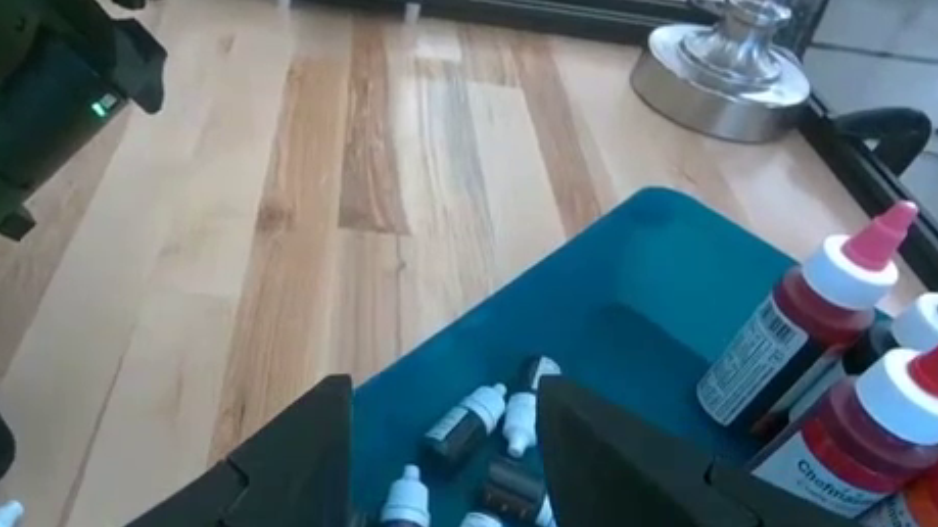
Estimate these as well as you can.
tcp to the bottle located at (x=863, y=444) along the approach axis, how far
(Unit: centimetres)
8.1 centimetres.

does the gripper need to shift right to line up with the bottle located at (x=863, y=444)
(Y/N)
Y.

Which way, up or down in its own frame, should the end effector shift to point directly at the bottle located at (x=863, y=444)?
Down.

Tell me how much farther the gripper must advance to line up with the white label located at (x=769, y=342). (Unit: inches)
5.7 inches.

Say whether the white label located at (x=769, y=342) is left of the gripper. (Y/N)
N.

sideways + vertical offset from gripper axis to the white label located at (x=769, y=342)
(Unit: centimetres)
Right: 14.4 centimetres / down: 5.8 centimetres.

